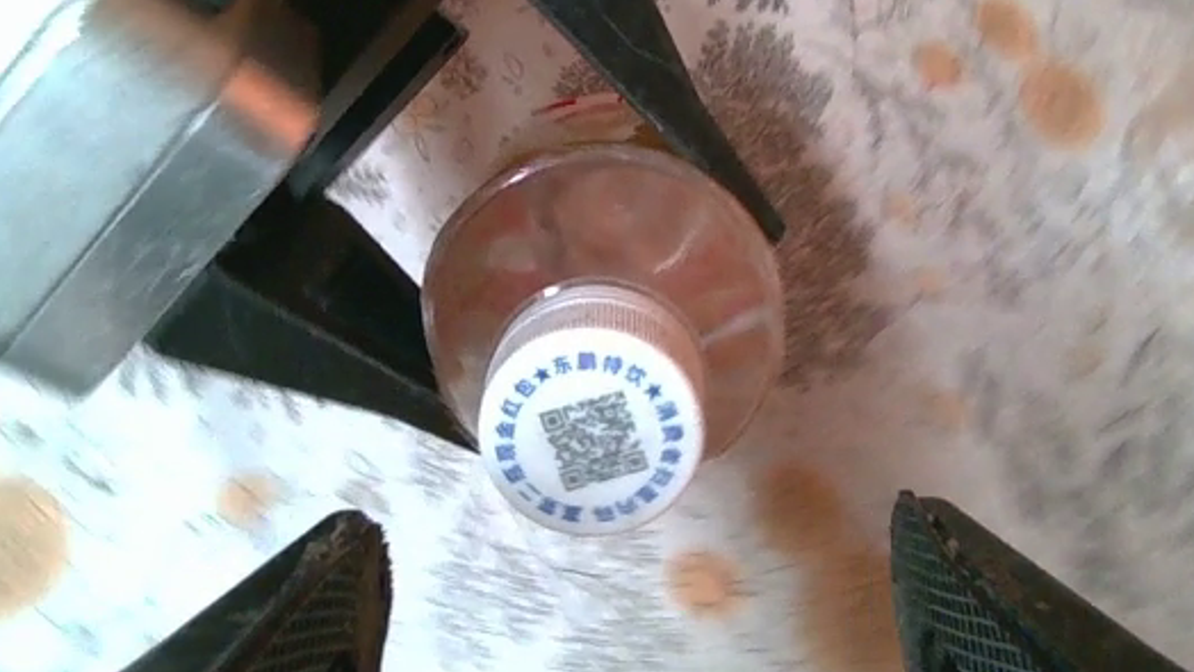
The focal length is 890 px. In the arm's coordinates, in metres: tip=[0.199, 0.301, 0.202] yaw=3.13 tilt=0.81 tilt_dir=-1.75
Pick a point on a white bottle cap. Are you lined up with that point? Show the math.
White bottle cap: at (589, 424)
Where the gripper would land if it went straight down: (608, 548)
Error right in the image ~ -0.003 m
Error up in the image ~ 0.015 m
Image right, in the arm's axes = (cos(yaw), sin(yaw)) = (cos(3.13), sin(3.13)) = (-1.000, 0.012)
Image up, in the arm's axes = (-sin(yaw), cos(yaw)) = (-0.012, -1.000)
Move = error right * image right + error up * image up = -0.003 * (-1.000, 0.012) + 0.015 * (-0.012, -1.000) = (0.003, -0.015) m
Goal = tip + move = (0.199, 0.301) + (0.003, -0.015) = (0.202, 0.286) m
Length of the move = sqrt(0.003**2 + (-0.015)**2) = 0.015 m
Lined up (within 0.02 m)? 0.015 < 0.02, so yes
